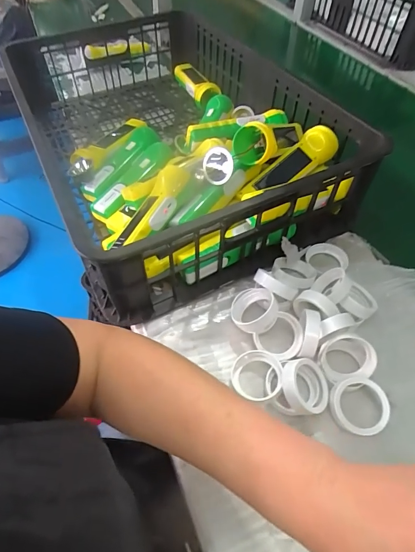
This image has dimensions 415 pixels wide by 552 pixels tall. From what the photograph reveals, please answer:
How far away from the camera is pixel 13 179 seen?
166.2 cm

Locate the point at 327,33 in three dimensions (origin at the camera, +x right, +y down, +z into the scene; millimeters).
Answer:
(358, -724, 1036)

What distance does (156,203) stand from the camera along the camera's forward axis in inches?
16.73

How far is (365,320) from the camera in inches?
16.81

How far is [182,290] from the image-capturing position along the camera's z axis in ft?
1.490

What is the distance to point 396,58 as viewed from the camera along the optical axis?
88.3 centimetres

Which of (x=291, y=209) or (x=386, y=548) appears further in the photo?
(x=291, y=209)

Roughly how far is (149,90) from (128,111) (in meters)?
0.078

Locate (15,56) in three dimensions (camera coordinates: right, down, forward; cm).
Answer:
(-37.6, -43.1, 65.2)

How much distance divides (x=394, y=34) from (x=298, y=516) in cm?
105.3

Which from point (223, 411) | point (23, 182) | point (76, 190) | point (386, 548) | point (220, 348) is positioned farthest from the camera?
point (23, 182)

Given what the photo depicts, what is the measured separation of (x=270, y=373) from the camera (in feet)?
1.275

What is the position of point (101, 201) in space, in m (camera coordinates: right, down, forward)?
(-0.153, -0.108, 0.497)

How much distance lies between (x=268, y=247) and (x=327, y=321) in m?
0.142

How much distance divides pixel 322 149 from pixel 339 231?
11.9 cm

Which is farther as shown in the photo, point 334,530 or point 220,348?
point 220,348

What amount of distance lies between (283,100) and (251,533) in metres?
0.581

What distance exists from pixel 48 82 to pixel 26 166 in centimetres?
106.6

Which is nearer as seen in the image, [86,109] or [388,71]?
[86,109]

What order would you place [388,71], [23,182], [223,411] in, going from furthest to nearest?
[23,182] → [388,71] → [223,411]

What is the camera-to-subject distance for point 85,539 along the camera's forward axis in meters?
0.168

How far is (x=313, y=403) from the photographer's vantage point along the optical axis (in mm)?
364

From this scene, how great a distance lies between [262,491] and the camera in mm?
218
